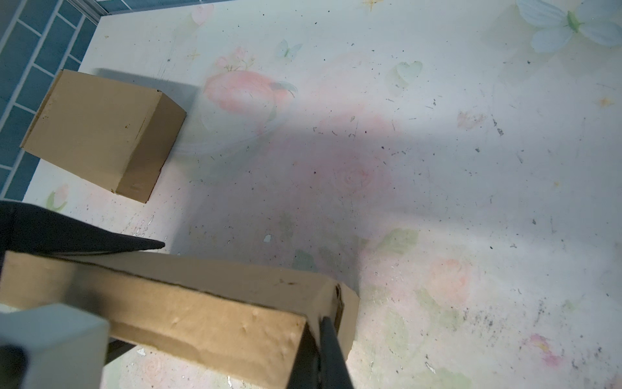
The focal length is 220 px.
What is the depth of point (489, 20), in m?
0.29
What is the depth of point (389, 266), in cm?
25.7
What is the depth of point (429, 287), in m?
0.24
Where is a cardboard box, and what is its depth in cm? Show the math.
Position in the image: (104, 128)
Opposite edges: (82, 177), (125, 83)
Size in pixels = sqrt((125 - 82)^2 + (177 - 83)^2) = 103 px
Real size: about 15.9 cm
Depth = focal length * real size / size in pixels = 220 * 15.9 / 103 = 34.0 cm
